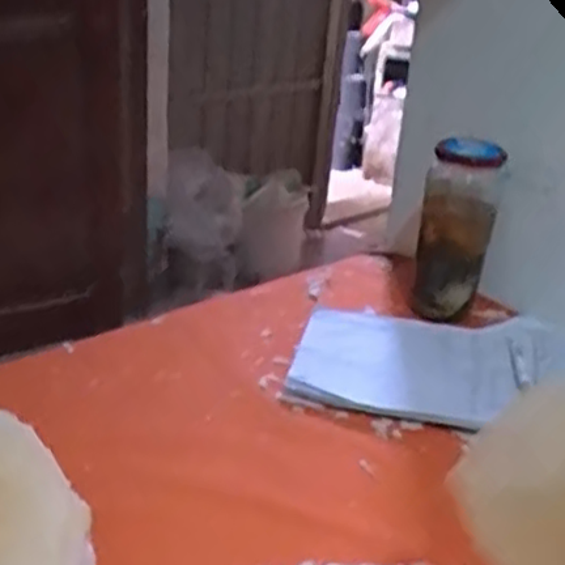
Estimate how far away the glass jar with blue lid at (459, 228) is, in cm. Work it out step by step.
Edges: (472, 137), (440, 321)
Actual size ≈ 21.5 cm
Apparent size = sqrt((472 - 440)^2 + (321 - 137)^2) = 187 px
Focal length ≈ 790 px
Distance = focal length * actual size / apparent size = 790 * 21.5 / 187 = 90.8 cm
